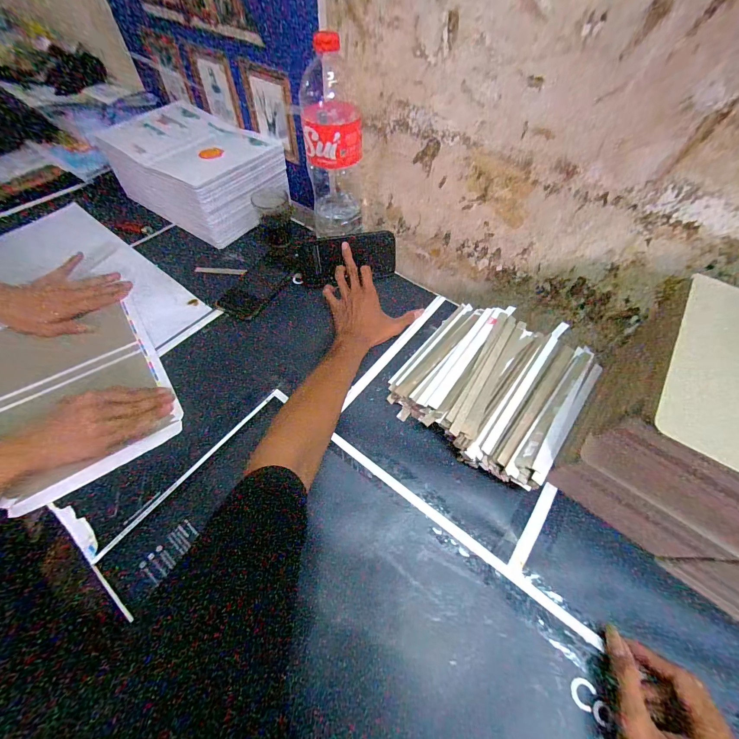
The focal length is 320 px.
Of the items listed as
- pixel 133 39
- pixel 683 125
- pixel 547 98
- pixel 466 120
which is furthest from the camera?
pixel 133 39

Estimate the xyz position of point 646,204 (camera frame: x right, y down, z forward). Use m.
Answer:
(0.338, -0.202, 0.395)

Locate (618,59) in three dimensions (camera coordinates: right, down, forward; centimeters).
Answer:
(25.6, -31.8, 33.2)

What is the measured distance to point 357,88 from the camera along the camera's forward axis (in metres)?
0.49

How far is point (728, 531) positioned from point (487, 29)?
1.894ft

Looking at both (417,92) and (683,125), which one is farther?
(417,92)

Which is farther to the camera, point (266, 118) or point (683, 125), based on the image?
point (266, 118)

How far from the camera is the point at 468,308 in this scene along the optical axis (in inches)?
22.24

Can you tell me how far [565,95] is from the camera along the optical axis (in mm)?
373

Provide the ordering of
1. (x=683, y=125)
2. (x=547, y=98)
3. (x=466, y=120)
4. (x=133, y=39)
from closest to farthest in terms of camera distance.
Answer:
(x=683, y=125), (x=547, y=98), (x=466, y=120), (x=133, y=39)

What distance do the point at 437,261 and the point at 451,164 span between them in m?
0.17

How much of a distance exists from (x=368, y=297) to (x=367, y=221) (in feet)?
0.71

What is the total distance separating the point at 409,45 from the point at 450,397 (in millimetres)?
462

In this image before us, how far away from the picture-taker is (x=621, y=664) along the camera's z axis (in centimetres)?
30.4

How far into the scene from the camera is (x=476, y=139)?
1.488ft

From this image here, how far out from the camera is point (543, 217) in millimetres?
469

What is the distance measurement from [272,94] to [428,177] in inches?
13.40

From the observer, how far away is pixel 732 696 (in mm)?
304

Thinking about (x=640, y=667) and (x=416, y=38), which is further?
(x=416, y=38)

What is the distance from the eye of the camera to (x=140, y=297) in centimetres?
56.5

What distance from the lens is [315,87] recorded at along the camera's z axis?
416mm

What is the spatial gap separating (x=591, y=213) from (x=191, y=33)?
764 millimetres

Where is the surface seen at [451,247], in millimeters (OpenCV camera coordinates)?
(149, -222, 590)
